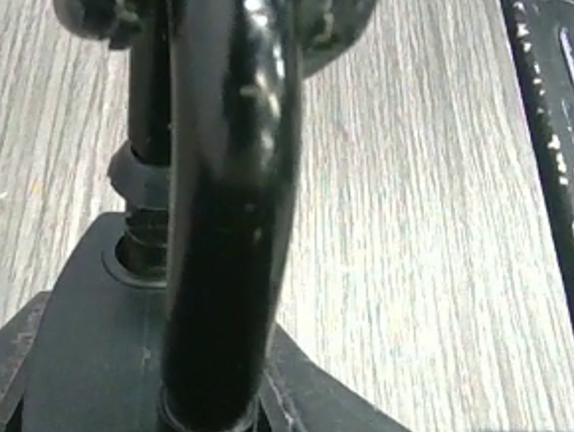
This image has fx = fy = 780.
Could you tell me how far apart point (474, 363) and point (32, 385) really are?
1: 11.3 inches
2: 5.7 inches
3: 8.0 inches

2

Could you tell me how far apart point (365, 361) and point (529, 268) really are?
1: 1.3 inches
2: 2.7 inches

2

Could you tell me how far apart point (8, 143) and point (287, 353) really are?
1: 2.5 inches
2: 3.8 inches

2

Which object lies further away from the lens, point (474, 363) or point (32, 385)?
1: point (32, 385)
2: point (474, 363)

2

closer to camera: point (416, 189) or point (365, 361)?
1: point (416, 189)
2: point (365, 361)

2

Give me the range from the camera to point (8, 143).
1: 3.3 inches
2: 6.9 inches
3: 14.4 inches

2

